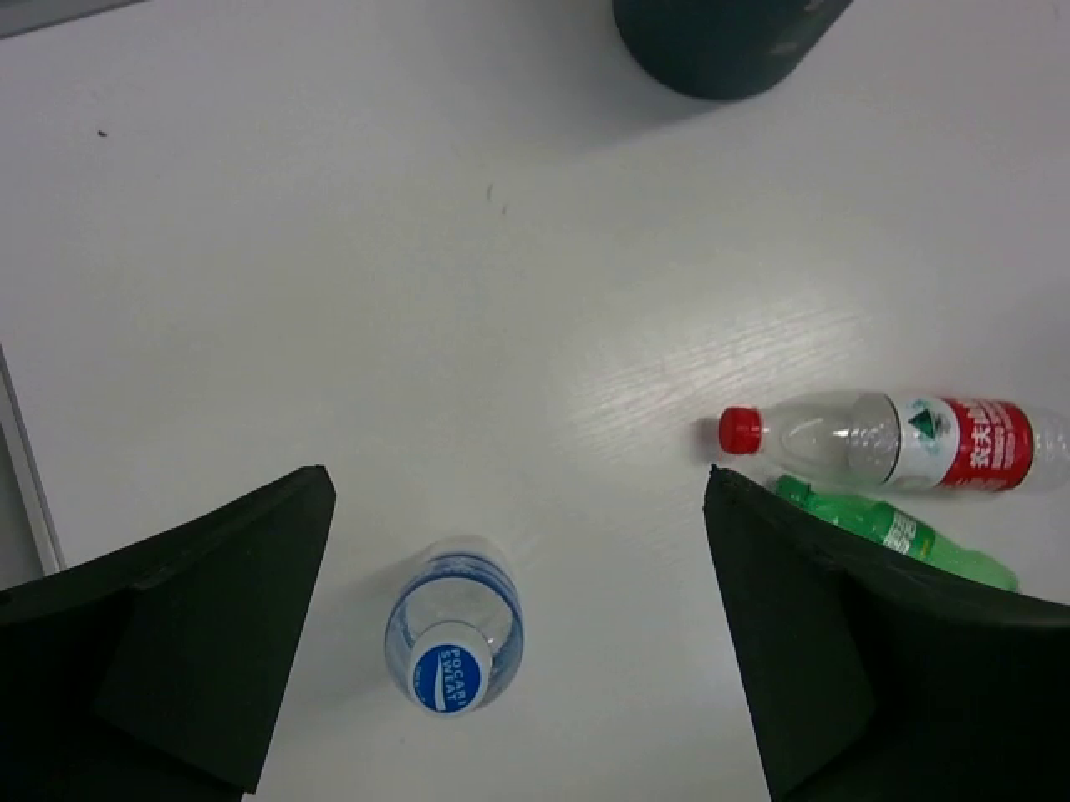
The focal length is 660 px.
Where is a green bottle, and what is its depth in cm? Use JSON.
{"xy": [871, 518], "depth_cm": 41.5}
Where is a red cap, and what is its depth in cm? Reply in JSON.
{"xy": [741, 421], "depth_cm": 42.0}
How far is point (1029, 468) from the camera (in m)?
0.412
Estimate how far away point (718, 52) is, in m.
0.429
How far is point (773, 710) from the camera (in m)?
0.108
